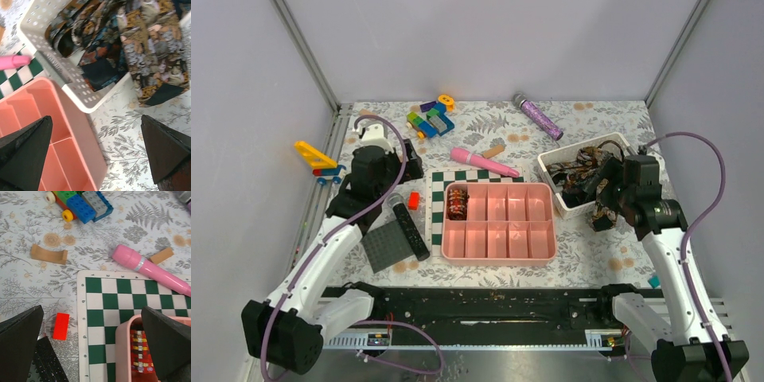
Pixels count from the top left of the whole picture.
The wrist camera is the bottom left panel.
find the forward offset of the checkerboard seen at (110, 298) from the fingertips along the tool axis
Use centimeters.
~15.2 centimeters
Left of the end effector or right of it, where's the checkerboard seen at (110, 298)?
right
